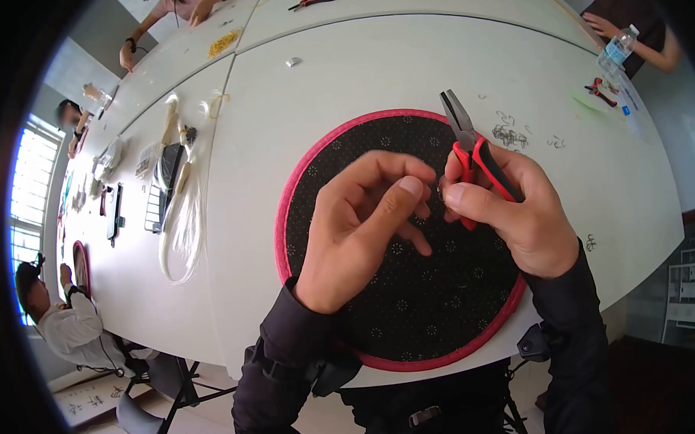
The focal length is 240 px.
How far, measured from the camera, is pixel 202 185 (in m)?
0.31

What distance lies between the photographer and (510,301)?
0.20 metres

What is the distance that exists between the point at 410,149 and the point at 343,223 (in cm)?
15.0

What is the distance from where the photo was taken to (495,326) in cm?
19.8

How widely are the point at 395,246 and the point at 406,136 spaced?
130mm

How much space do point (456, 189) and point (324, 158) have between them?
0.17 metres

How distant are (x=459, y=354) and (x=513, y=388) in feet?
5.54

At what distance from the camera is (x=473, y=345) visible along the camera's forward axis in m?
0.20

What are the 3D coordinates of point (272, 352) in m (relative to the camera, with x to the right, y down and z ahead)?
(-0.067, 0.113, 0.169)

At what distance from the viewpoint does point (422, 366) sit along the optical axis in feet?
0.67

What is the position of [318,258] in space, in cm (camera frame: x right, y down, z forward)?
(-1.9, 2.7, 15.5)

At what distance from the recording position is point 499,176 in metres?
0.13

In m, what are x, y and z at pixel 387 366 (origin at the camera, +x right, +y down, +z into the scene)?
(0.039, 0.157, 0.210)

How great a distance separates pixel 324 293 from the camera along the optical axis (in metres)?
0.15

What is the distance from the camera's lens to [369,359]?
214 millimetres

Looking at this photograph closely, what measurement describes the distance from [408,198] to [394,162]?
0.03 metres

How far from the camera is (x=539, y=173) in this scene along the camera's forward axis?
0.12 meters
